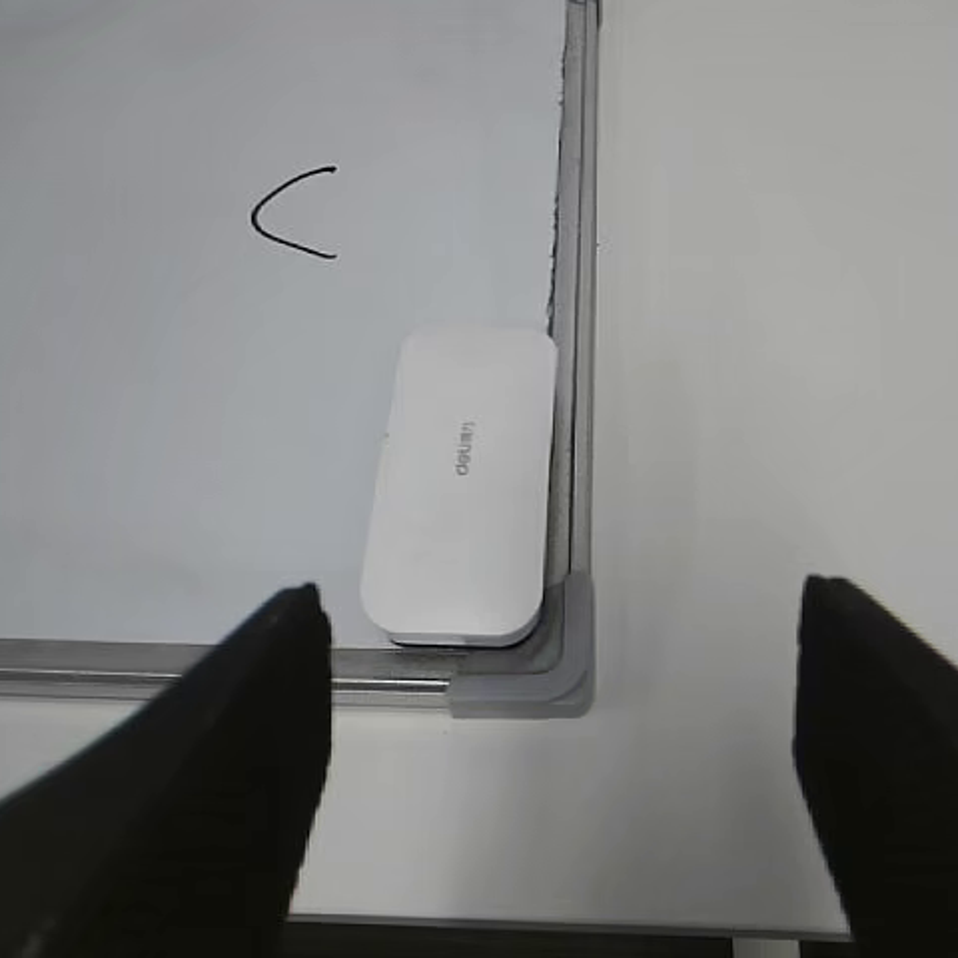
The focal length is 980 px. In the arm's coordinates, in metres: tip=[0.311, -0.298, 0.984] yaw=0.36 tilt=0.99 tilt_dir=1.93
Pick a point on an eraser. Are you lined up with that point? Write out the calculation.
Eraser: at (462, 485)
Going straight down, the gripper lands at: (543, 897)
Offset right in the image ≈ -0.029 m
Offset up in the image ≈ 0.138 m
Image right, in the arm's axes = (cos(yaw), sin(yaw)) = (cos(0.36), sin(0.36)) = (0.936, 0.352)
Image up, in the arm's axes = (-sin(yaw), cos(yaw)) = (-0.352, 0.936)
Move = offset right * image right + offset up * image up = -0.029 * (0.936, 0.352) + 0.138 * (-0.352, 0.936) = (-0.076, 0.119) m
Goal = tip + move = (0.311, -0.298) + (-0.076, 0.119) = (0.235, -0.179) m
Distance to move = sqrt((-0.076)^2 + 0.119^2) = 0.141 m
Lined up (within 0.02 m)? 0.141 >= 0.02, so no
